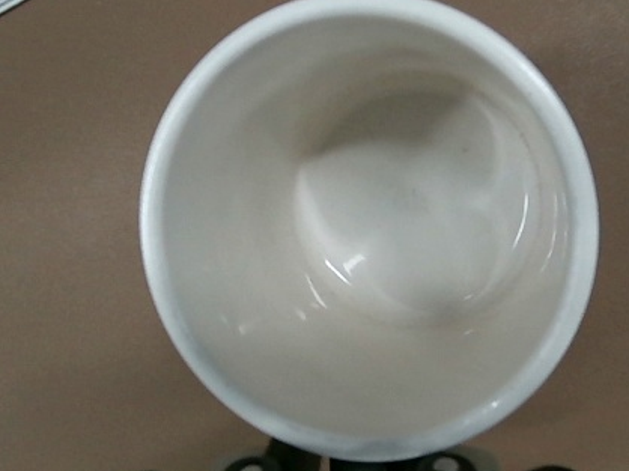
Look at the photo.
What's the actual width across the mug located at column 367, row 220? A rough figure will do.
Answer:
9 centimeters
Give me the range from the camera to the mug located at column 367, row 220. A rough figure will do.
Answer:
20 centimeters
